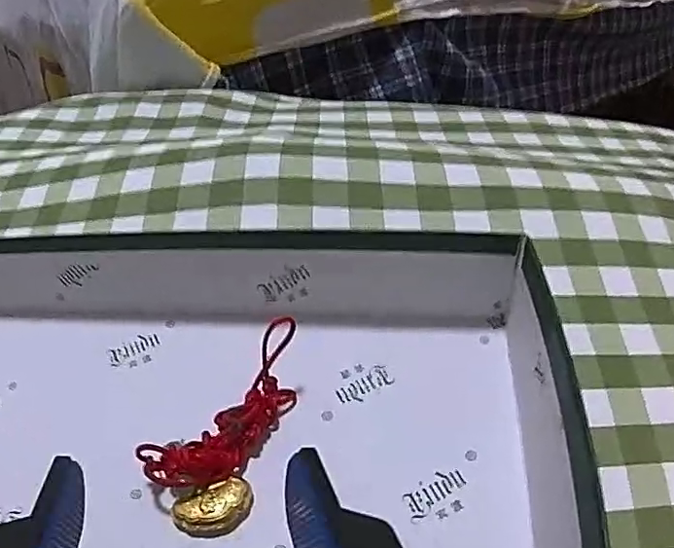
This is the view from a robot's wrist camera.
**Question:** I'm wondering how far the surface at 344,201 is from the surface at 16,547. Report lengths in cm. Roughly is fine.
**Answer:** 19 cm

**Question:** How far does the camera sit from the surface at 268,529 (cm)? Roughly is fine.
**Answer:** 15 cm

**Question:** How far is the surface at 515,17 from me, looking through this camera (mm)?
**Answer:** 578 mm

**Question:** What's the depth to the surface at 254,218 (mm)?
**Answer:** 240 mm

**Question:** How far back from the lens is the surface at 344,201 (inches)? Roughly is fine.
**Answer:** 10 in

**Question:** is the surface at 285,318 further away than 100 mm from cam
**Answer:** Yes

